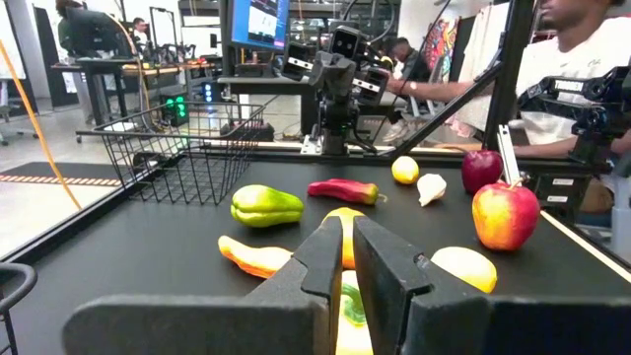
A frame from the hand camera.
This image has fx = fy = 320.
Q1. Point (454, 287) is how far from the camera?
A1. 6.1 centimeters

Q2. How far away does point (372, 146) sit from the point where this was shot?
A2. 78.1 centimeters

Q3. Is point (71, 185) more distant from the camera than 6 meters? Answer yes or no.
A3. no

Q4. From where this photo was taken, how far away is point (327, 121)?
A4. 72.1 centimeters

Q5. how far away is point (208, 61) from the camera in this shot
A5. 528.1 centimeters

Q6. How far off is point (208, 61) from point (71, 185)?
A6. 329.0 centimeters

